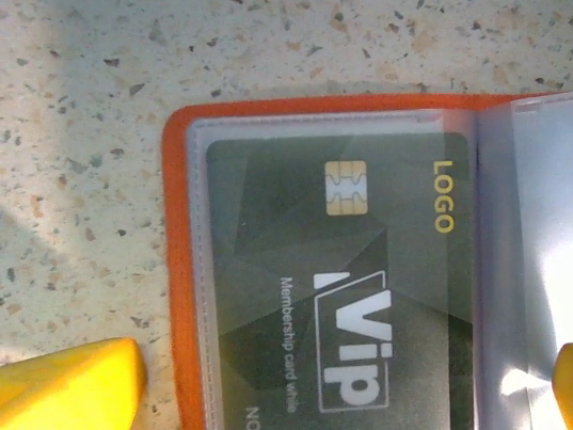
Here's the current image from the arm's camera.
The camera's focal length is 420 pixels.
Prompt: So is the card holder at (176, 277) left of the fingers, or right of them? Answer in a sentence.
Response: From the hand's current position, the card holder at (176, 277) is to the left.

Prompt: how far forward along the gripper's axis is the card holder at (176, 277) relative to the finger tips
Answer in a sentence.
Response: Projected onto the approach axis, the distance from the fingertips to the card holder at (176, 277) comes to 0.4 inches.

